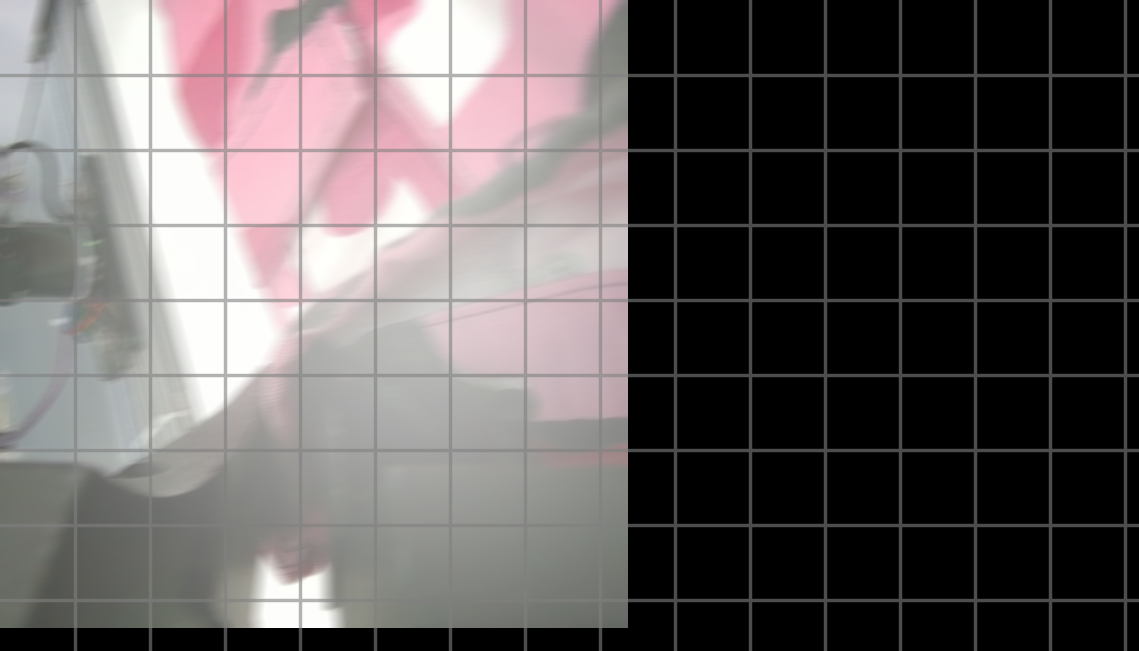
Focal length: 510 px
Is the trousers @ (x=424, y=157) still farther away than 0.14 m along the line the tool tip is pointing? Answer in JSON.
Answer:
{"estimate": false}
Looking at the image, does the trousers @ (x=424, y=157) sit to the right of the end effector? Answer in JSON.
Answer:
{"estimate": true}
